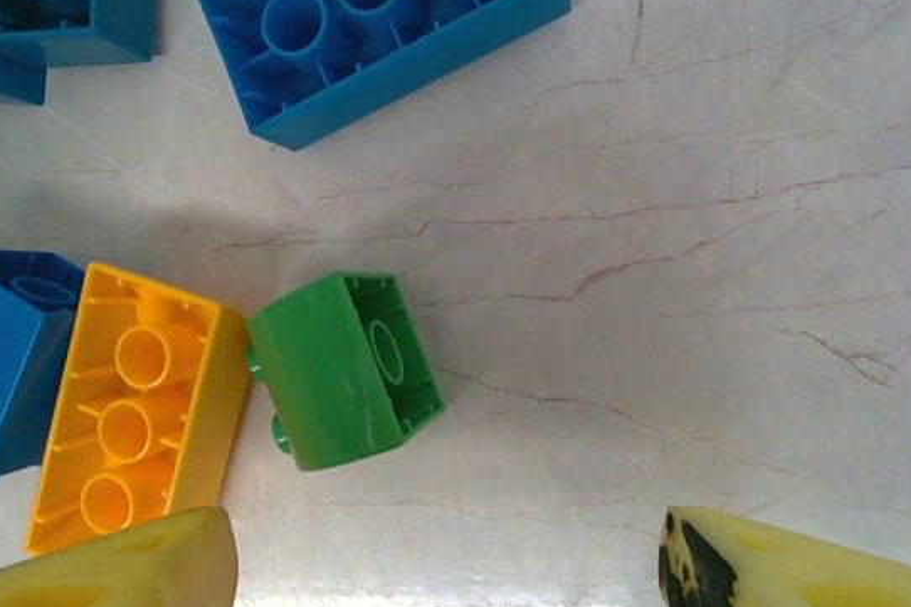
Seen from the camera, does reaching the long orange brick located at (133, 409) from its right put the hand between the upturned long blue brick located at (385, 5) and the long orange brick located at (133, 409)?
yes
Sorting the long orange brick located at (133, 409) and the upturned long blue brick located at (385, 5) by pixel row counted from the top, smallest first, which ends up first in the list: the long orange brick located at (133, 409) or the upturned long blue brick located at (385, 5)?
the upturned long blue brick
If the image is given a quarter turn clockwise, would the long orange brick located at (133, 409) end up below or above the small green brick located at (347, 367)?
above
